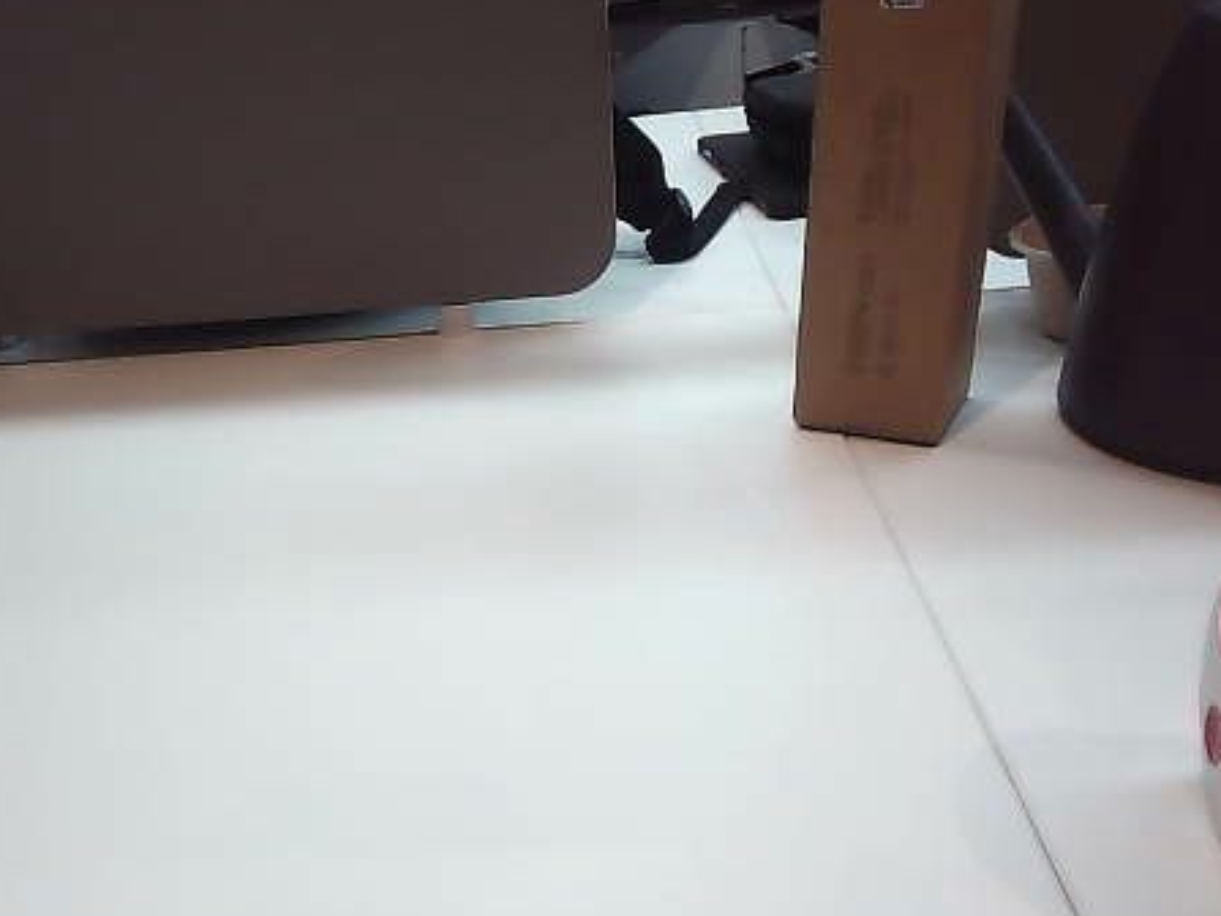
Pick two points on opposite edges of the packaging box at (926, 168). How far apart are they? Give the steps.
Physical span ≈ 7.3 cm
Endpoints: (813, 160), (995, 173)
Span in pixels = √((995 - 813)² + (173 - 160)²) = 182 px
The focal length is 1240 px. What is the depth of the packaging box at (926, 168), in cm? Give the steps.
Distance = focal length × physical span / span in pixels = 1240 × 7.3 / 182 = 49.7 cm
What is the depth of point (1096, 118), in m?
0.688
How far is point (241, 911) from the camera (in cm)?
33.7
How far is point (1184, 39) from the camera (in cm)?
48.9
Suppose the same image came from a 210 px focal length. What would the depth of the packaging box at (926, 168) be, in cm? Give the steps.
Distance = focal length × physical span / span in pixels = 210 × 7.3 / 182 = 8.4 cm
